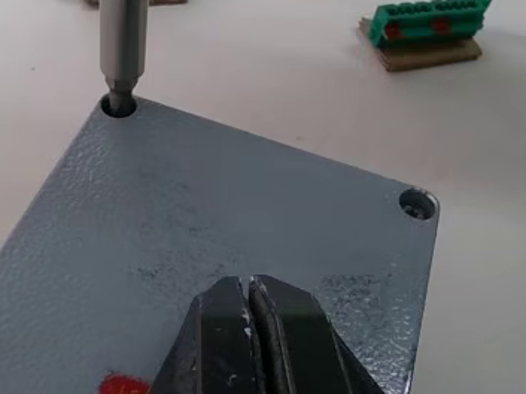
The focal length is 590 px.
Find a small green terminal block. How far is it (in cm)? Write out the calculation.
Location: (406, 23)
Opposite edges: (369, 29), (482, 14)
Apparent size = sqrt((482 - 369)^2 + (29 - 14)^2) = 114 px
Physical size: about 4.9 cm
Depth = focal length * physical size / apparent size = 590 * 4.9 / 114 = 25.4 cm
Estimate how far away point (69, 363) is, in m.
0.097
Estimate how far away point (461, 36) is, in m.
0.249
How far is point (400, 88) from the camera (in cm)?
24.0
